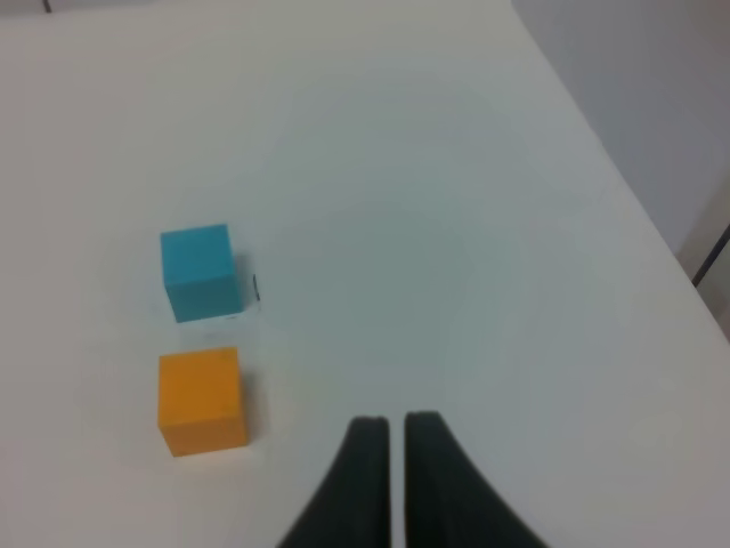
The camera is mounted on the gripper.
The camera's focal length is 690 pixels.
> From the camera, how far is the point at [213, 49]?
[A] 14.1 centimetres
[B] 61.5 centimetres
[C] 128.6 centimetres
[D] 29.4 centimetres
B
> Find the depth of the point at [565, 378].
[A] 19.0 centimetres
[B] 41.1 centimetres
B
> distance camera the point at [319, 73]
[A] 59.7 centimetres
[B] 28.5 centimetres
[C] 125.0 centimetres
A
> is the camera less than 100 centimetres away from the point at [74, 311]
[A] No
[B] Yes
B
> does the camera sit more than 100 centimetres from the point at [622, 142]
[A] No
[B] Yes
A
